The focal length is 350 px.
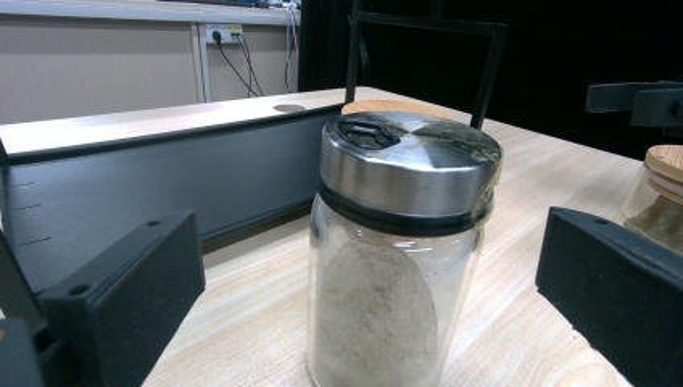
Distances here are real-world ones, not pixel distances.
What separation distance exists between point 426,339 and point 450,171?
69mm

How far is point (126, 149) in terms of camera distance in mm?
393

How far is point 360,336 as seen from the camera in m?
0.132

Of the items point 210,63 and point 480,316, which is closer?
point 480,316

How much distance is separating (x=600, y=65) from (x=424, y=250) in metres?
0.922

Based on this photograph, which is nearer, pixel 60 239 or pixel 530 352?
pixel 530 352

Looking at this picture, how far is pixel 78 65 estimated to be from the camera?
1.285 m

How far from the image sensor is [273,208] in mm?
300

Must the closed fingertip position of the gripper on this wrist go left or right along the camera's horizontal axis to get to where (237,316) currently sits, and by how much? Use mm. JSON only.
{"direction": "left", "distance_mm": 68}

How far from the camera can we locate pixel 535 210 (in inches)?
13.97

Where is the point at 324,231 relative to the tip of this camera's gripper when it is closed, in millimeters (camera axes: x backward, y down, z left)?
(-11, 6, 16)

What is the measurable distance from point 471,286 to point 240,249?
16.4 centimetres

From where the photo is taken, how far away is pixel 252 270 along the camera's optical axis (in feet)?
0.768

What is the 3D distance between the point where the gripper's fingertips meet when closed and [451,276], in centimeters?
3.8

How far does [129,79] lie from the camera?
1412 millimetres

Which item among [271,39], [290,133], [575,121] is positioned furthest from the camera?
[271,39]

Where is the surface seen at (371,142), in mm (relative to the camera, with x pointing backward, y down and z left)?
(-115, -17, -10)

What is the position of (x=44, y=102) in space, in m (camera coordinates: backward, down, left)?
(-1.260, -0.333, 1.079)

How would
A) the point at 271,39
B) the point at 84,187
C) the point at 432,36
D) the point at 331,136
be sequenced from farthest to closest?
the point at 271,39 > the point at 432,36 > the point at 84,187 > the point at 331,136

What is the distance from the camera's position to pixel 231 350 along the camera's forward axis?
0.177 meters

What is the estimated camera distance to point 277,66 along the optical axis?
72.05 inches

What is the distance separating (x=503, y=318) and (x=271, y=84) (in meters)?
1.817

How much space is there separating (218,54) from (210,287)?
163.1 centimetres

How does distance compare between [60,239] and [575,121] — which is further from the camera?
[575,121]

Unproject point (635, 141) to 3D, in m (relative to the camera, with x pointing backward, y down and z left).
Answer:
(-0.763, -0.116, -0.647)

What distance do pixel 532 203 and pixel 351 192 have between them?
325 mm

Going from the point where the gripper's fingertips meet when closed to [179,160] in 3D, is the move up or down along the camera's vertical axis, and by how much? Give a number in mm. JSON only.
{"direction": "up", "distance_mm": 44}
